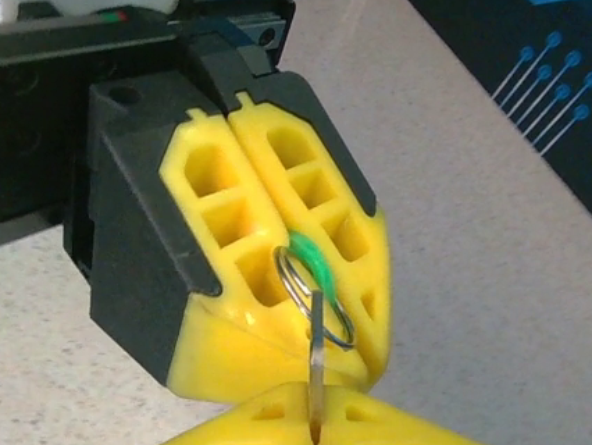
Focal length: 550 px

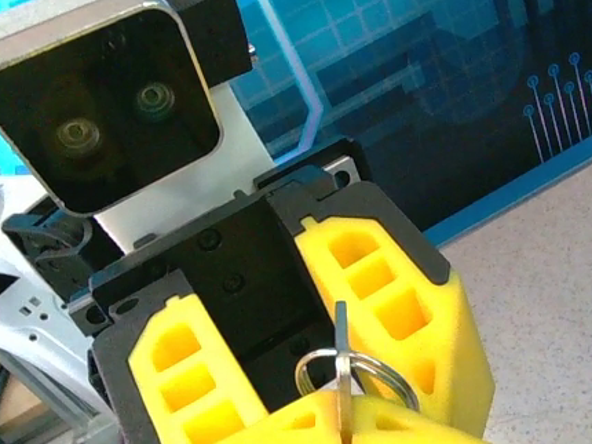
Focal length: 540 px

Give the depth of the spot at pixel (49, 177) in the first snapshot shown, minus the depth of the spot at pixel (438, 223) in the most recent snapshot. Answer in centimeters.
-71.5
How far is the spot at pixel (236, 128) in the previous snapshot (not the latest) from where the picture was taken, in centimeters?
11.4
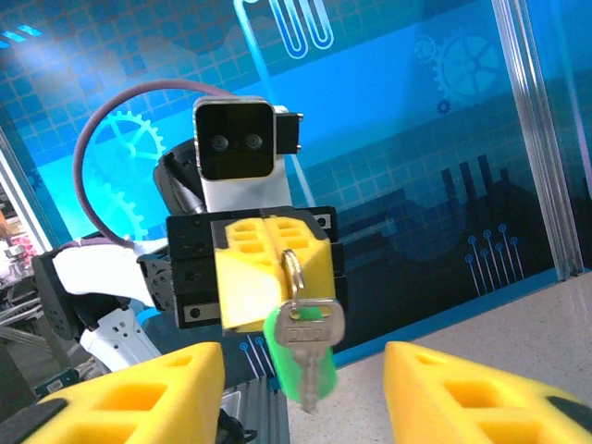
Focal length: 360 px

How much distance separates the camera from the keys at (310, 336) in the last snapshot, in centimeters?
10.3
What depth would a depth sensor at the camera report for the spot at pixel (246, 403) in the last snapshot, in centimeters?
74.2
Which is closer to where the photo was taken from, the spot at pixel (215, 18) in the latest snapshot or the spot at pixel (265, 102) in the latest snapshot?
spot at pixel (265, 102) in the latest snapshot
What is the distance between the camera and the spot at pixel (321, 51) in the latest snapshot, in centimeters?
71.0
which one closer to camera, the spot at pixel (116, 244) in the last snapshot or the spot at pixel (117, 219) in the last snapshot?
spot at pixel (116, 244) in the last snapshot
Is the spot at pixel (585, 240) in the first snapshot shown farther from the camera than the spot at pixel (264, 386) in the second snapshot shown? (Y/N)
Y
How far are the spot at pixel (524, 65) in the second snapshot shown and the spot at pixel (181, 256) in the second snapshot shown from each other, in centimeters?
75.3
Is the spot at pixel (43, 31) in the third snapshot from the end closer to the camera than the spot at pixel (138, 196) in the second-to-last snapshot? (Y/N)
Y
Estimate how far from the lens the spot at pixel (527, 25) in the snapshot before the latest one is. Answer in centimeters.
73.8
